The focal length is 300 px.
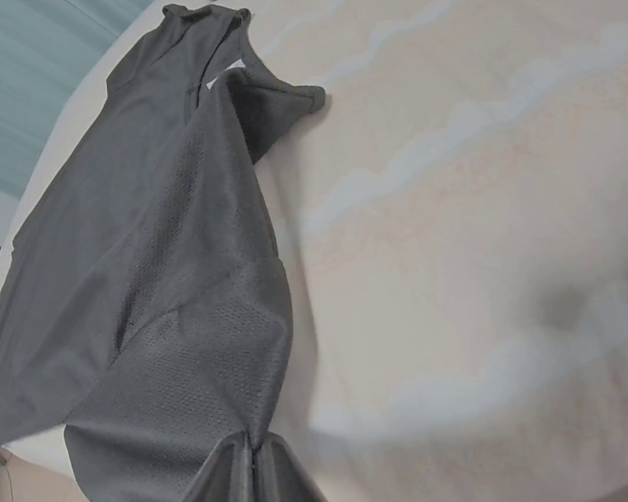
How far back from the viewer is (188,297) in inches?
4.69

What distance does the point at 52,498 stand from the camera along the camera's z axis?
26.95 inches

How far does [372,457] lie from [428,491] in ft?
0.063

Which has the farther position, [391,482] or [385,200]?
[385,200]

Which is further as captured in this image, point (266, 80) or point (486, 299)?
point (266, 80)

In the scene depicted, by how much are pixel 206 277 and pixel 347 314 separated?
5.9cm

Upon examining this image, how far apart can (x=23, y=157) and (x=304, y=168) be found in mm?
2627

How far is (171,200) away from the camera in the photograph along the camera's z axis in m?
0.127

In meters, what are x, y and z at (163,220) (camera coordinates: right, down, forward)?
(-0.068, -0.015, 0.127)

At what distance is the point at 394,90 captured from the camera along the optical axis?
0.413 ft

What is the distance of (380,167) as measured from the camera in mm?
114

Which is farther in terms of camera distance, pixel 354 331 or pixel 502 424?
pixel 354 331

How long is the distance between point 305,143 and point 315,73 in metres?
0.052

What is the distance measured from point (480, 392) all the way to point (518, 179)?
64 millimetres

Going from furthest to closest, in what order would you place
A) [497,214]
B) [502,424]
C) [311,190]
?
[311,190] > [497,214] > [502,424]

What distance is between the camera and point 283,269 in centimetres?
11.0

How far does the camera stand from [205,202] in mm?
125

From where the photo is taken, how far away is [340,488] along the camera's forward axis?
0.077m

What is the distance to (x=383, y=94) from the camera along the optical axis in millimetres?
128

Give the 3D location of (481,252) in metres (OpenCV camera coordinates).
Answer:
(0.050, 0.000, 0.086)

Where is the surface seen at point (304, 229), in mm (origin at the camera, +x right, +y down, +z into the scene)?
(-4, -8, 119)

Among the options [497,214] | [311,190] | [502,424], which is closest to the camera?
[502,424]
